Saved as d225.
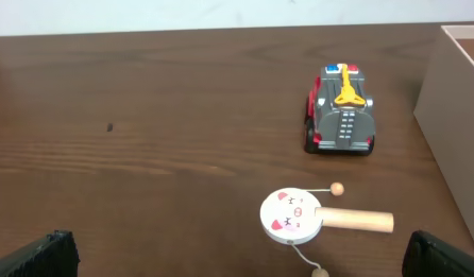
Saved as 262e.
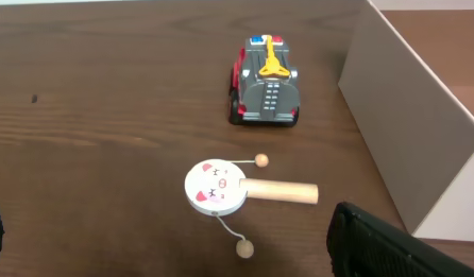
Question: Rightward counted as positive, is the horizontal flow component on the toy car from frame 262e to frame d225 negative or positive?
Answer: Positive

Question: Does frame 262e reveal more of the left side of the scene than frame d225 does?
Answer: No

